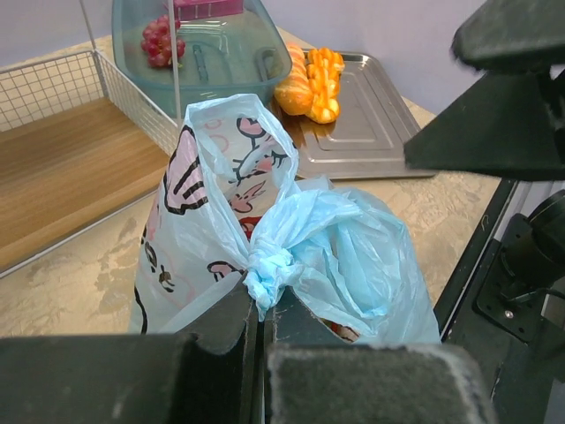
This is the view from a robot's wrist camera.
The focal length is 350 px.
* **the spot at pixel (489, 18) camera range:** 0.09 metres
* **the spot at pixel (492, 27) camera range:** 0.09 metres
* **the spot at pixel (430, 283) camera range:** 0.42 metres
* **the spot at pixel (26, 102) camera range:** 0.46 metres
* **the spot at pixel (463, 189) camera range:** 0.54 metres
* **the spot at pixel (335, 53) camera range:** 0.67 metres
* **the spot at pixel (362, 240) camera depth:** 0.17 metres
